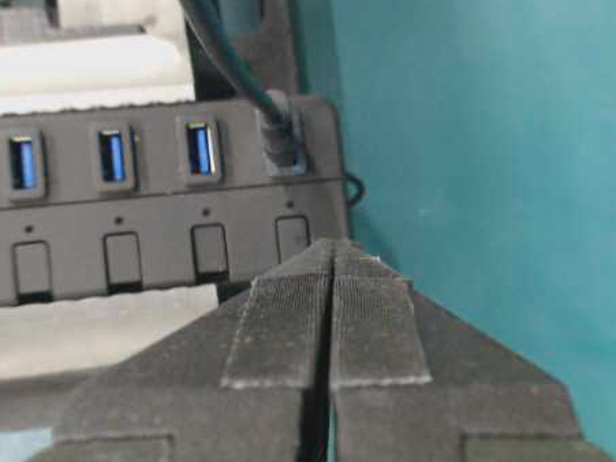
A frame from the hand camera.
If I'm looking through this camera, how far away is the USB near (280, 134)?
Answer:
19.9 centimeters
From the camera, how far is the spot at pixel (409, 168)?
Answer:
27.9 centimeters
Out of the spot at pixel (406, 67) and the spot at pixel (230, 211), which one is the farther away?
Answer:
The spot at pixel (406, 67)
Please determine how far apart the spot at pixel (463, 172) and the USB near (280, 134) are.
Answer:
9.9 centimeters
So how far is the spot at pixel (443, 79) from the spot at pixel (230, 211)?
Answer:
10.1 centimeters
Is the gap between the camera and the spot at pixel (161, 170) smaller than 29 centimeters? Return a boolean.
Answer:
True
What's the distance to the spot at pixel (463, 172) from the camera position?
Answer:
28.0 centimeters
